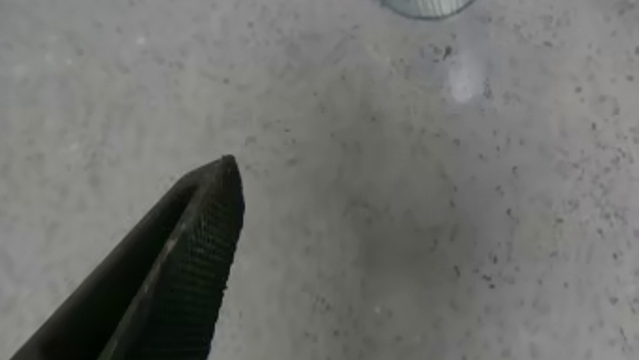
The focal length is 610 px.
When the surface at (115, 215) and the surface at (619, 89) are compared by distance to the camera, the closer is the surface at (619, 89).
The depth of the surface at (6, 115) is 41.5 cm.
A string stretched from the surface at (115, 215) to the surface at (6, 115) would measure 10.7 cm.
